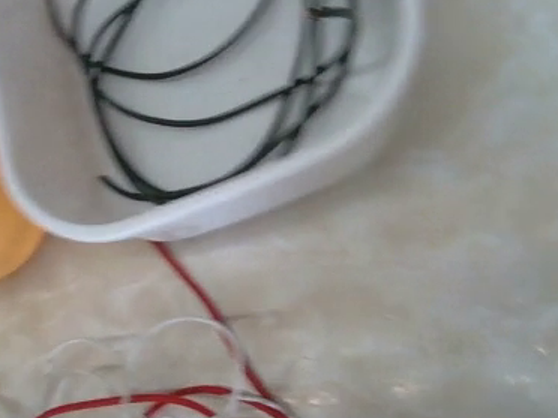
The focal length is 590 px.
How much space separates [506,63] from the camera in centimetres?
24.3

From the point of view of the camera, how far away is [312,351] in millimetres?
237

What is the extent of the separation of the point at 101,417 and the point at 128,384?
1.9 cm

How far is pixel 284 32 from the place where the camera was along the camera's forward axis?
271mm

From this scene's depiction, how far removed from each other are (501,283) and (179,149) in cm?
14.9

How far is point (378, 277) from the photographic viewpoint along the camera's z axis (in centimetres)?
23.7

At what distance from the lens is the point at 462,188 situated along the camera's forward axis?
23.6 cm

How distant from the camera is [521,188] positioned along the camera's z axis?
0.230 metres

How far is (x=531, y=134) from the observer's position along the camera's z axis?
9.20 inches

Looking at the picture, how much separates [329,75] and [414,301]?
0.337ft

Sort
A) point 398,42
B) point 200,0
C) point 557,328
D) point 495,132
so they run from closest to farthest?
point 398,42 → point 557,328 → point 495,132 → point 200,0

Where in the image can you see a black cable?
(189, 119)

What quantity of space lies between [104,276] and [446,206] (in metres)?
0.155

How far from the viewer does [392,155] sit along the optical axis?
247mm

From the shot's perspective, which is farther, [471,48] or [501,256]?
[471,48]

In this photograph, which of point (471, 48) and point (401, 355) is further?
point (471, 48)

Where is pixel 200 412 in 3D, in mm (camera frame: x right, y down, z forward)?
(-33, 86, 243)

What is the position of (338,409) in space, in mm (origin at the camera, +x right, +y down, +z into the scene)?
(23, 78, 228)
